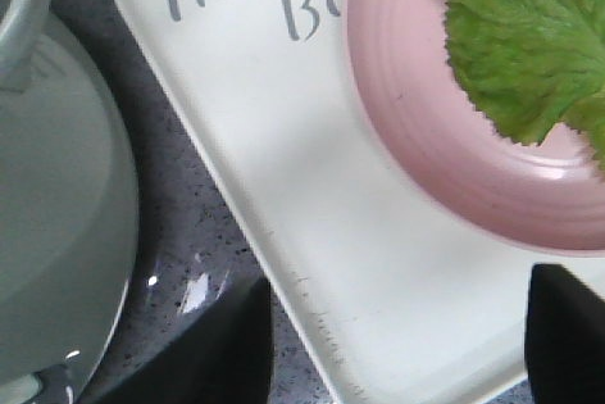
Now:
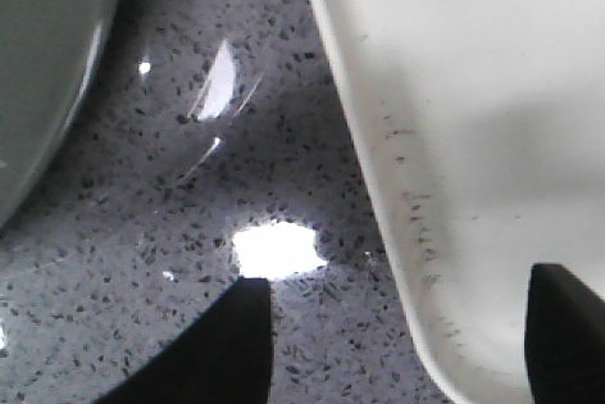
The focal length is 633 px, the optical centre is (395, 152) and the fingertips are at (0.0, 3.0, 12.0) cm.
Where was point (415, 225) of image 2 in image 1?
[322, 331]
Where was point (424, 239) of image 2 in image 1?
[330, 338]
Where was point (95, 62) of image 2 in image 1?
[127, 289]
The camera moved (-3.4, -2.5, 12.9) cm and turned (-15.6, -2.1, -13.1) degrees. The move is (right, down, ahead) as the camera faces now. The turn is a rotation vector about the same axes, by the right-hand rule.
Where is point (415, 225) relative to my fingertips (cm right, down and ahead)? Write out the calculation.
Match in image 1: (322, 331)
Lens distortion: small
With the camera's turn undone = (322, 331) rotated by (15.6, 2.1, 13.1) degrees = (330, 138)
Shift in y = 138 - 225 = -87 px
Pixels from centre = 138 - 152 = -14 px
Depth = (focal length × move down - pixels from centre × move ahead) / shift = (633 × (-2.5) - (-14) × 12.9) / (-87) = (-1582.5 - (-180.6)) / (-87) = -1401.9 / (-87) = 16.1 cm
Right of the camera = (x - centre x) × depth / focal length = (415 - 395) × 16.1 / 633 = 0.5 cm
Down from the camera = (y - centre y) × depth / focal length = (225 - 152) × 16.1 / 633 = 1.9 cm
From the fingertips = (right, down, depth) - fingertips = (0.5, 1.9, 16.1) - (0.0, 3.0, 12.0) = (0.5, -1.1, 4.1) cm
Between the fingers? no
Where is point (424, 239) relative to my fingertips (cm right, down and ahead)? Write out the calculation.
Match in image 1: (330, 338)
Lens distortion: small
With the camera's turn undone = (330, 338) rotated by (15.6, 2.1, 13.1) degrees = (336, 146)
Shift in y = 146 - 239 = -93 px
Pixels from centre = 146 - 152 = -6 px
Depth = (focal length × move down - pixels from centre × move ahead) / shift = (633 × (-2.5) - (-6) × 12.9) / (-93) = (-1582.5 - (-77.4)) / (-93) = -1505.1 / (-93) = 16.2 cm
Right of the camera = (x - centre x) × depth / focal length = (424 - 395) × 16.2 / 633 = 0.7 cm
Down from the camera = (y - centre y) × depth / focal length = (239 - 152) × 16.2 / 633 = 2.2 cm
From the fingertips = (right, down, depth) - fingertips = (0.7, 2.2, 16.2) - (0.0, 3.0, 12.0) = (0.7, -0.8, 4.2) cm
Between the fingers? no
